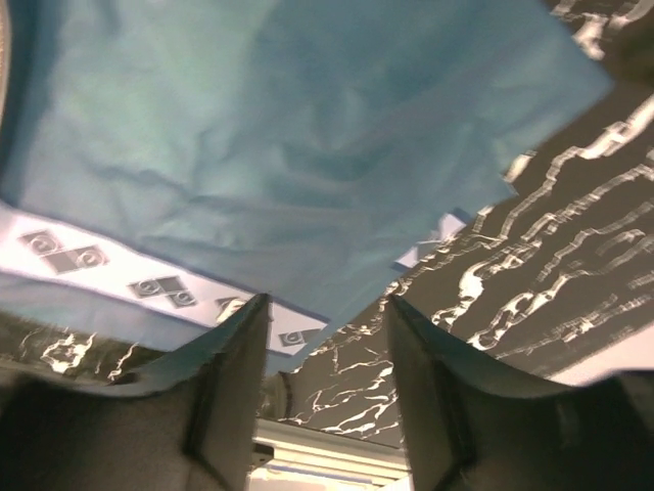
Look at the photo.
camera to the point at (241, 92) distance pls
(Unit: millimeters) 167mm
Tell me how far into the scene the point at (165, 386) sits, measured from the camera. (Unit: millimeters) 68mm
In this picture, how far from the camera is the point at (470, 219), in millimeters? 229mm
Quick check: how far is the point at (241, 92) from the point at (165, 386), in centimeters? 13.3cm
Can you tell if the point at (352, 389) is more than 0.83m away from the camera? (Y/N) N
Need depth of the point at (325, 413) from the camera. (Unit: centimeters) 38.8cm
